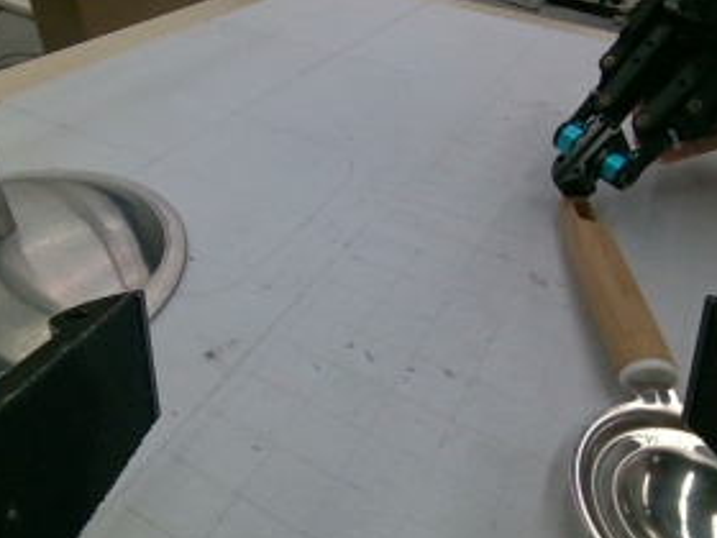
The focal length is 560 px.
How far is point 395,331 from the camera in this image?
0.723ft

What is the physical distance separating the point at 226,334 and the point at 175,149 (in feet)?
0.49

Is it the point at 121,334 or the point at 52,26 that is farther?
the point at 52,26

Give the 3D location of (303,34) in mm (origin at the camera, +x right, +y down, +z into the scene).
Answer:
(-47, -200, 480)

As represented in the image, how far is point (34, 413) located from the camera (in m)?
0.06

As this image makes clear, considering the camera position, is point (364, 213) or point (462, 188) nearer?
point (364, 213)

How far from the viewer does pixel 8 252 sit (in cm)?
22.3

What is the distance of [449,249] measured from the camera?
0.26 m

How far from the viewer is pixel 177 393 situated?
0.19 metres

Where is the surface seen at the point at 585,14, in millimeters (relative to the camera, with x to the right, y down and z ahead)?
(1183, -1329, 2909)

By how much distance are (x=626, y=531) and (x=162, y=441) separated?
142 millimetres

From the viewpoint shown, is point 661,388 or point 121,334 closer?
point 121,334

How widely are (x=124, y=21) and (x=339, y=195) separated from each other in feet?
5.72

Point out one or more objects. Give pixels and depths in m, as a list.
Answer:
- bowl (690,503): 0.163 m

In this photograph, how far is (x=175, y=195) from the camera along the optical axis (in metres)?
0.28

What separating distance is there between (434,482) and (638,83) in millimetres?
224

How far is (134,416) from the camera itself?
8.8 cm

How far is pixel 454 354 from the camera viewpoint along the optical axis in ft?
0.70
